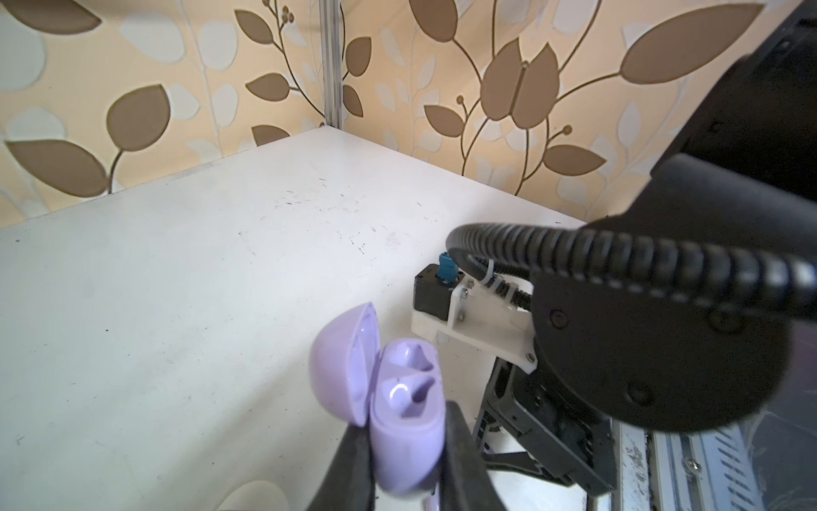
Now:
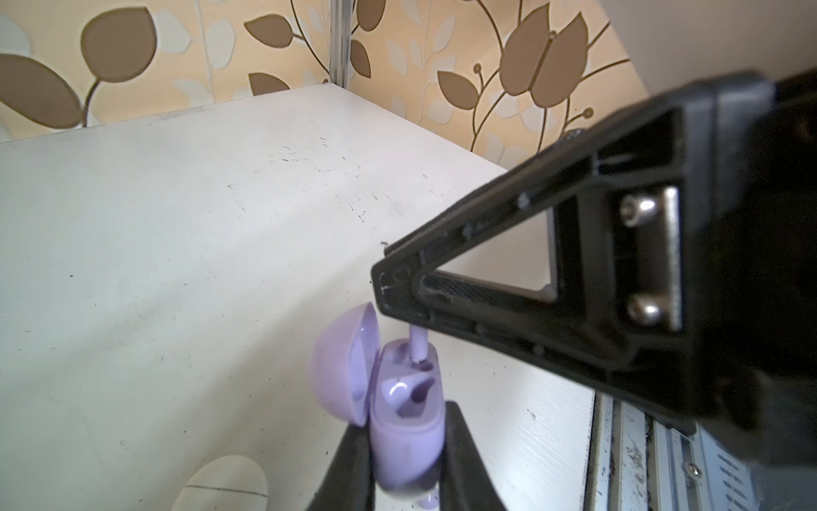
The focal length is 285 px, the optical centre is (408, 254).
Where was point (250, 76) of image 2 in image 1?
[253, 129]
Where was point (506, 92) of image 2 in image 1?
[489, 118]
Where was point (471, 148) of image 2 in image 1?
[462, 172]
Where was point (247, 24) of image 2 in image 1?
[248, 85]
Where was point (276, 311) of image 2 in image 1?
[288, 345]
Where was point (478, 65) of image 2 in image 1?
[460, 97]
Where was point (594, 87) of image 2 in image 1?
[569, 106]
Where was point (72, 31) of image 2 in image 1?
[99, 113]
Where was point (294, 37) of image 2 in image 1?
[290, 90]
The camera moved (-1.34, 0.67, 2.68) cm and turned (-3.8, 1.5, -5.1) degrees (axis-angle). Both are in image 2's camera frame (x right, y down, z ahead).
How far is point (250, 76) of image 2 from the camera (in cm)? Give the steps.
In image 1: (253, 129)
Lens distortion: small, but non-square pixels can throw off triangulation
Depth by eye ~ 58.2 cm
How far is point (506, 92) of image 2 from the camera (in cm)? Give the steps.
In image 1: (489, 118)
Lens distortion: small, but non-square pixels can throw off triangulation
Depth by eye ~ 58.4 cm
